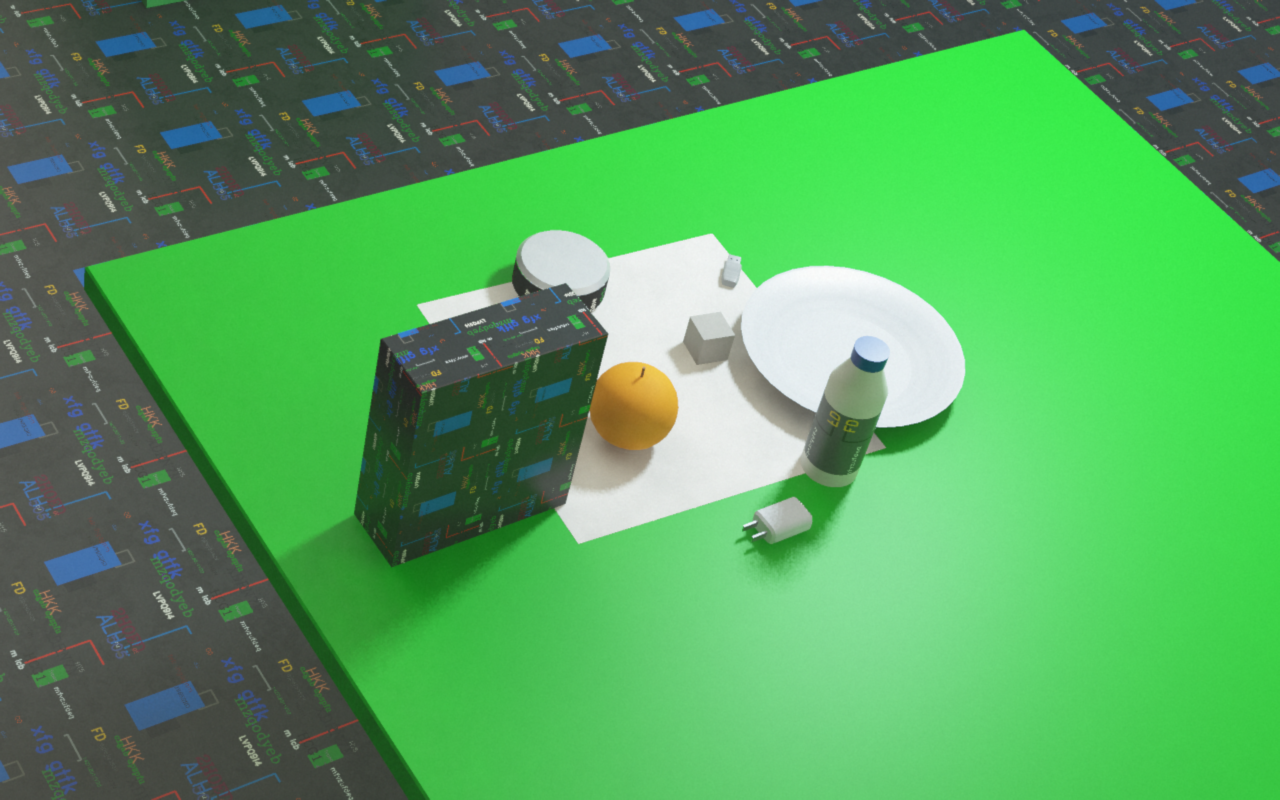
point (845,291) distance from viewpoint: 2.01 m
distance from camera to the bottle at (847,415): 1.78 m
estimated depth of the can at (561,265): 1.92 m
distance between the plug at (780,521) and the can at (561,265): 0.32 m
measured depth of point (385,480): 1.65 m
range to the plug at (780,521): 1.78 m
